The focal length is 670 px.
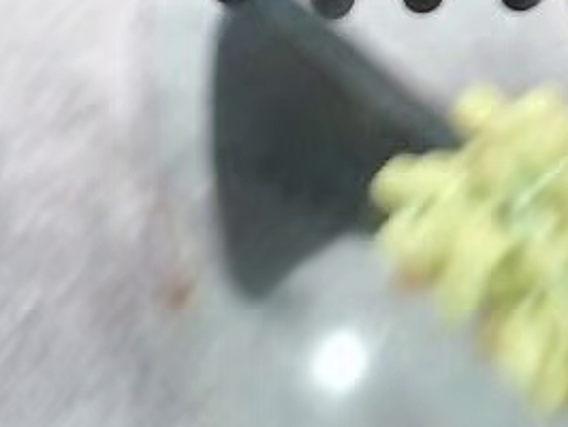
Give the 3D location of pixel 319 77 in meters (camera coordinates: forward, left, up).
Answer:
(0.408, -0.022, 0.084)

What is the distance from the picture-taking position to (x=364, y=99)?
1.308 feet

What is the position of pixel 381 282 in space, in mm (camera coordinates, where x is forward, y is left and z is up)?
(320, -47, -34)

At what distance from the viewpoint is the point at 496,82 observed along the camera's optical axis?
0.412m

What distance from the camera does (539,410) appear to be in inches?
10.18

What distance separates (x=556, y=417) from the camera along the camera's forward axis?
0.841 feet

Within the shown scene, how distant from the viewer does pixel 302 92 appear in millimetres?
410

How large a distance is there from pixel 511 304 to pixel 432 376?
0.046m

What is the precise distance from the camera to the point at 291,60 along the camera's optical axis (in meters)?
0.415

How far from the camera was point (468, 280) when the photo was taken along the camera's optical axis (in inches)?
10.92

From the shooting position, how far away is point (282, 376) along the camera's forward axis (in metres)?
0.293

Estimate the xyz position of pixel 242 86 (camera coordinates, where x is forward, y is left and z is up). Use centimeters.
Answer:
(42.2, 2.5, 8.0)

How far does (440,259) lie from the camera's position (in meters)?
0.284
